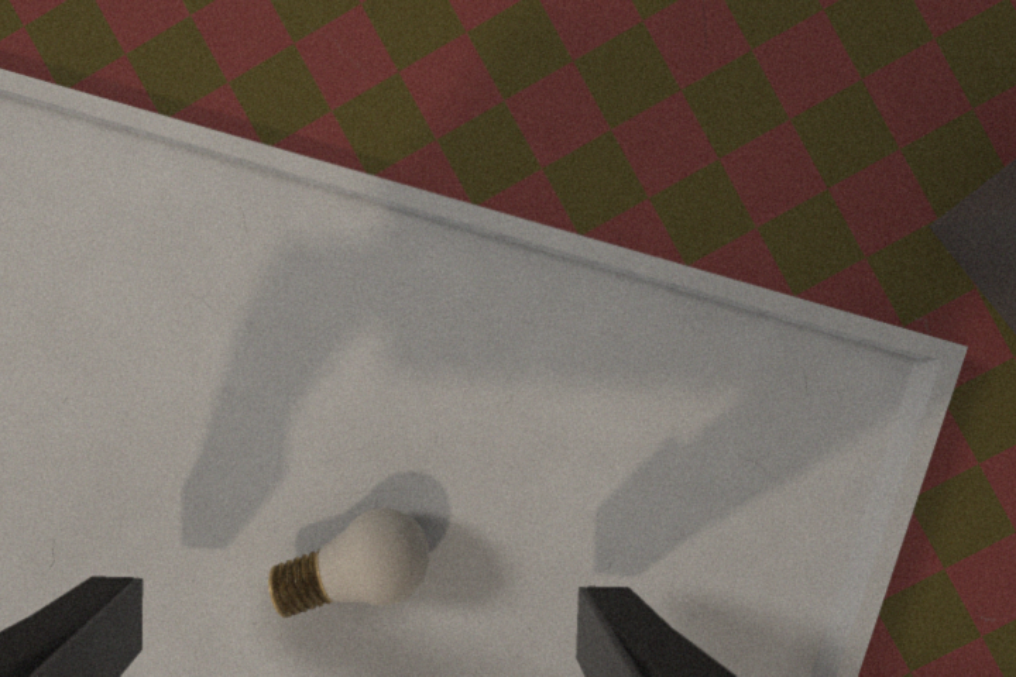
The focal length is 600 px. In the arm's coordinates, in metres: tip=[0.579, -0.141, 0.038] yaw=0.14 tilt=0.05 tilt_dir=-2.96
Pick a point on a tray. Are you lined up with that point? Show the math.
Tray: at (308, 387)
Where the gripper would land: (365, 602)
Gap right in the image ≈ -0.017 m
Gap up in the image ≈ 0.045 m
Image right, in the arm's axes = (cos(yaw), sin(yaw)) = (cos(0.14), sin(0.14)) = (0.990, 0.140)
Image up, in the arm's axes = (-sin(yaw), cos(yaw)) = (-0.140, 0.990)
Move = gap right · image right + gap up · image up = -0.017 · (0.990, 0.140) + 0.045 · (-0.140, 0.990) = (-0.023, 0.042) m
Target = tip + move = (0.579, -0.141) + (-0.023, 0.042) = (0.556, -0.099) m
Distance to move = √((-0.023)² + 0.042²) = 0.048 m
Lined up (within 0.02 m)? 0.048 ≥ 0.02, so no
